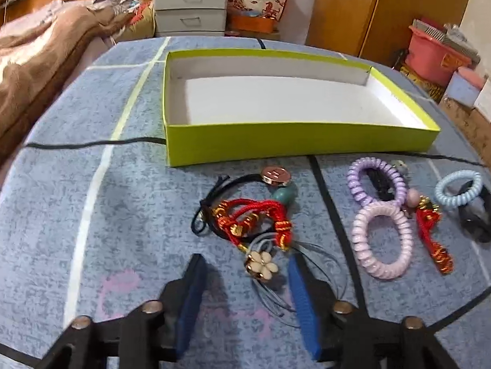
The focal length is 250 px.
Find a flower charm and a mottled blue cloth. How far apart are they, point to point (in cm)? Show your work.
Flower charm: at (260, 264), depth ≈ 11.5 cm
Mottled blue cloth: at (139, 243), depth ≈ 12.7 cm
Gap in the image plane ≈ 6.6 cm
Depth gap = 12.7 - 11.5 = 1.2 cm
Straight-line distance = √(gap in the image plane² + depth gap²) = √(6.6² + 1.2²) = 6.7 cm
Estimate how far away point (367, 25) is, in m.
0.806
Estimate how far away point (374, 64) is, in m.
0.396
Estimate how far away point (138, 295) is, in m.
0.108
